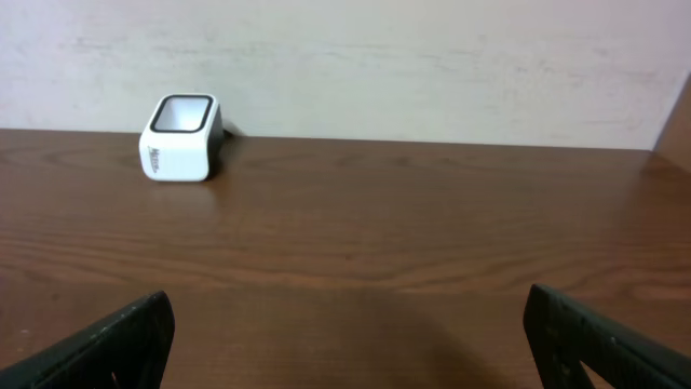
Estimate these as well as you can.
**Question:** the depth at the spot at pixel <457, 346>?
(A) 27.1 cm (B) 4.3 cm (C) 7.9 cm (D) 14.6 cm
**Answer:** A

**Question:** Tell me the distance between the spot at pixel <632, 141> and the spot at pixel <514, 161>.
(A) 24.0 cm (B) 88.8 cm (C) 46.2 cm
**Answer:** A

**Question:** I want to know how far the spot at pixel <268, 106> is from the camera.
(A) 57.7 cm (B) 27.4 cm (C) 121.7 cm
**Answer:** A

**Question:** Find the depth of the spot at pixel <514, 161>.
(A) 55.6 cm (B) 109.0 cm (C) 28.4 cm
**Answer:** A

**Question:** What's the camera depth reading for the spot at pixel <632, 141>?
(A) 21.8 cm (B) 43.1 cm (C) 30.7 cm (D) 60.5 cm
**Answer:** D

